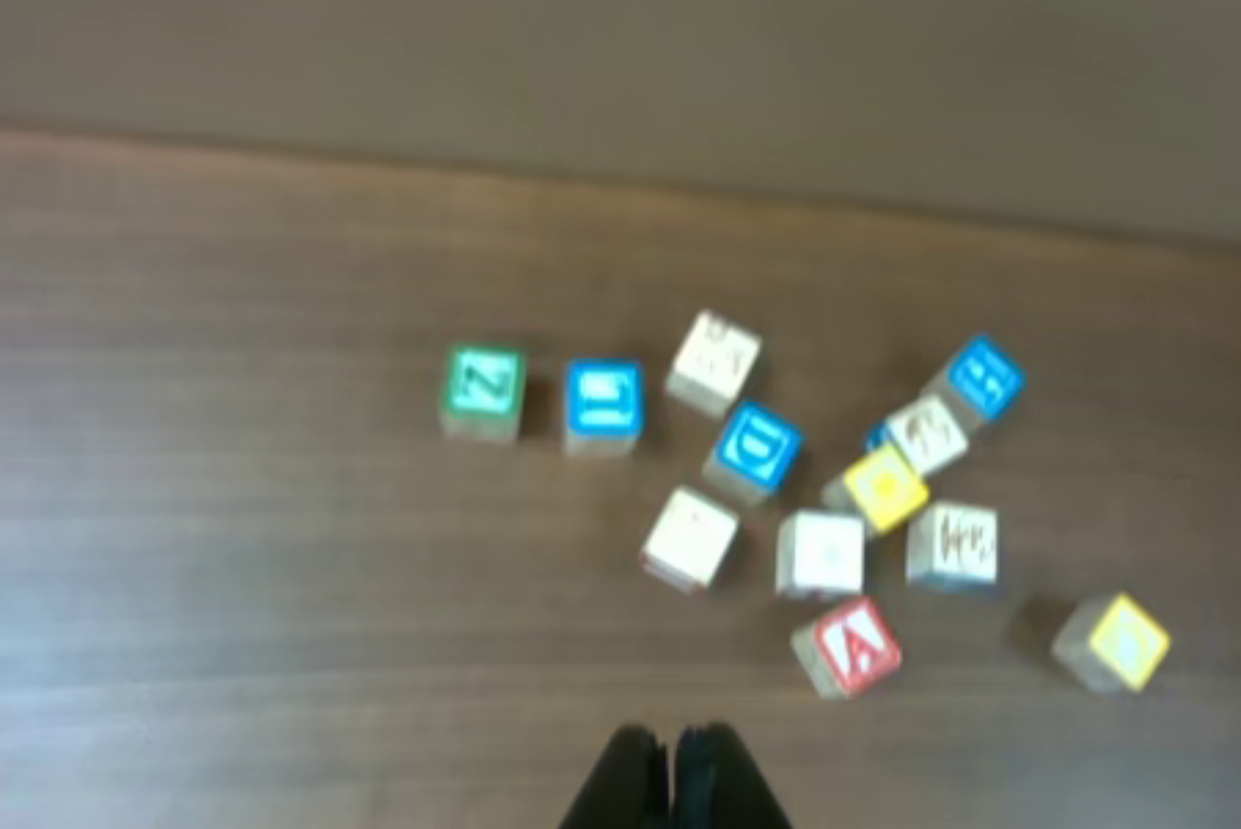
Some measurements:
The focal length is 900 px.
Is the bird cube at <848, 648> too wide for gripper fingers that max out at 2.3 cm? (yes/no) yes
Given a maximum jaw aperture of 8 cm, is the yellow-marked cube at <879, 491> narrow enough to be grasped between the jaws? (yes/no) yes
How must the bird cube at <848, 648> translate in the camera frame (left/right, up/down, forward/back) to arrive where the yellow-marked cube at <879, 491> is? right: 1.7 cm, then up: 6.3 cm, then forward: 2.1 cm
